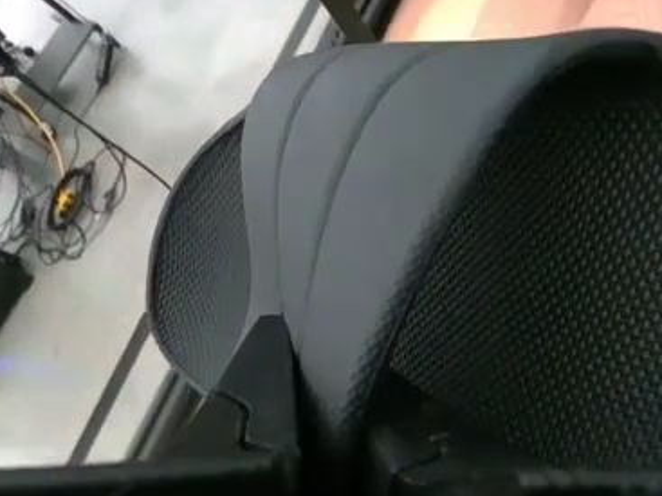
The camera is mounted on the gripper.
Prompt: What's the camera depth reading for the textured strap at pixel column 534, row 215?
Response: About 0.4ft.

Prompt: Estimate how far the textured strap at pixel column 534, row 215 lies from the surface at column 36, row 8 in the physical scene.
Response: About 11.2ft.

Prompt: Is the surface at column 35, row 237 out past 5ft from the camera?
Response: Yes.

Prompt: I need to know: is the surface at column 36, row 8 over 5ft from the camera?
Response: Yes.

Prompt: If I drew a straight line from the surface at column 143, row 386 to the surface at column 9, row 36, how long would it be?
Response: About 7.5ft.

